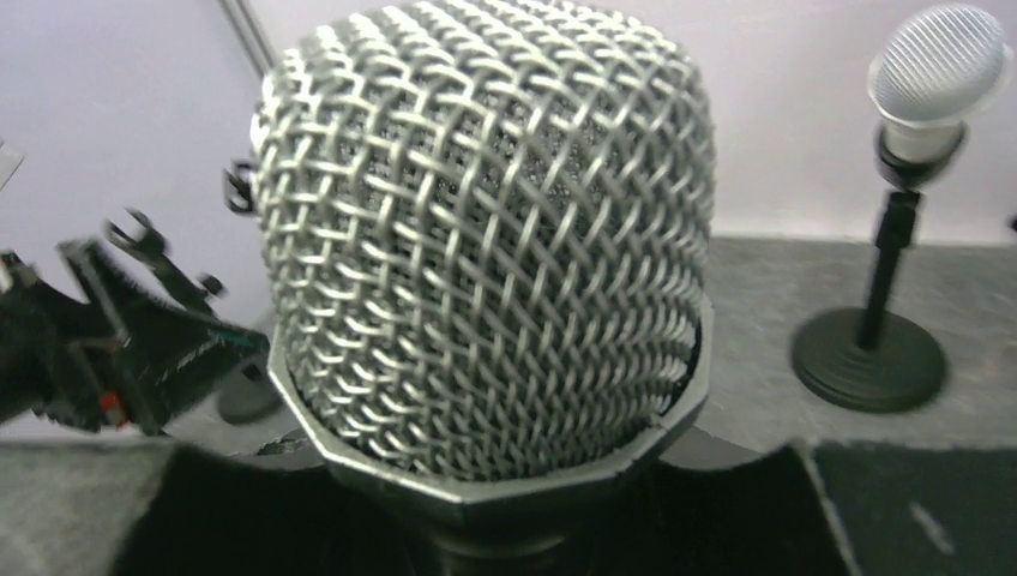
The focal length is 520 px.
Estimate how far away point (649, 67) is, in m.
0.052
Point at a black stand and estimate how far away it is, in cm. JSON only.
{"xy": [866, 357], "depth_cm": 42.5}
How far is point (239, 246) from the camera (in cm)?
79.7
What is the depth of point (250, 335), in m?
0.316
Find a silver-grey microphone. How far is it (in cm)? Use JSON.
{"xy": [940, 66], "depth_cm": 22.0}
